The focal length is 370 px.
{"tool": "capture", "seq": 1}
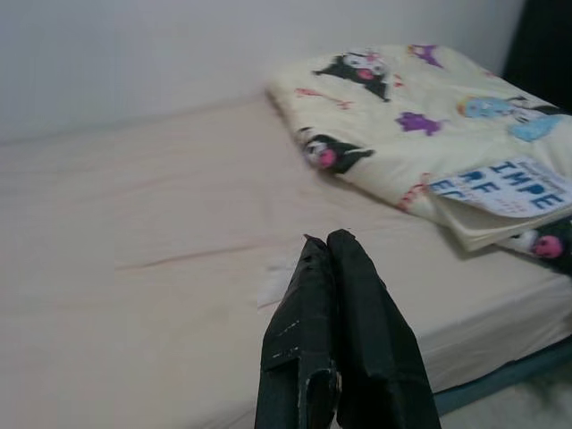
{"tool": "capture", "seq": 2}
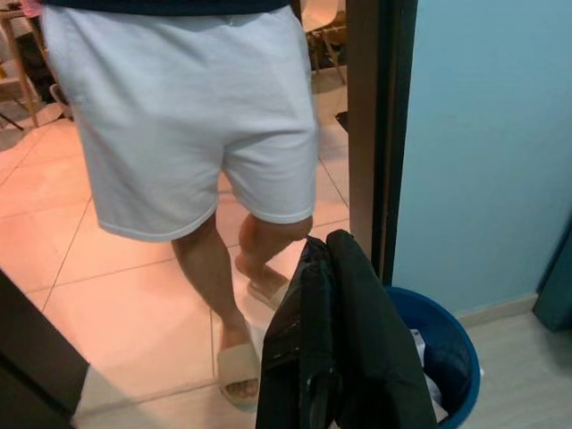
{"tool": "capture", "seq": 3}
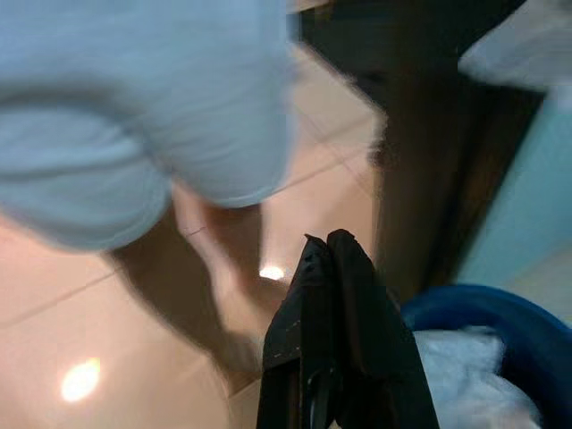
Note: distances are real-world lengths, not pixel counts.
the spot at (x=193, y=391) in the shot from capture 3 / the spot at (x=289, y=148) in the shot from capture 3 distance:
591 millimeters
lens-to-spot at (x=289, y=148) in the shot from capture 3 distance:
426 millimeters
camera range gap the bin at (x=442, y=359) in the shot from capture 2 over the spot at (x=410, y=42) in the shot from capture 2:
226 millimeters
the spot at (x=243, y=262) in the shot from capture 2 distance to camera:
965 millimeters
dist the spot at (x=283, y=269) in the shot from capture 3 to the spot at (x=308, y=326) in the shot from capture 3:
808 millimeters
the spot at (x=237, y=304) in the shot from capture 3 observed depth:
845 millimeters
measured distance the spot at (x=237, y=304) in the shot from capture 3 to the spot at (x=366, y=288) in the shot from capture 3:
805 millimeters
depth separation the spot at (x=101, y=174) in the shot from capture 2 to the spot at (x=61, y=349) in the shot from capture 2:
360 millimeters
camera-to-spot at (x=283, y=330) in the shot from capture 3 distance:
73 millimeters
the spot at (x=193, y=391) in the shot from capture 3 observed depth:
756 millimeters
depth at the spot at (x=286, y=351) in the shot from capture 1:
66 millimeters
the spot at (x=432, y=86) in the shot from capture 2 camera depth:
544 millimeters
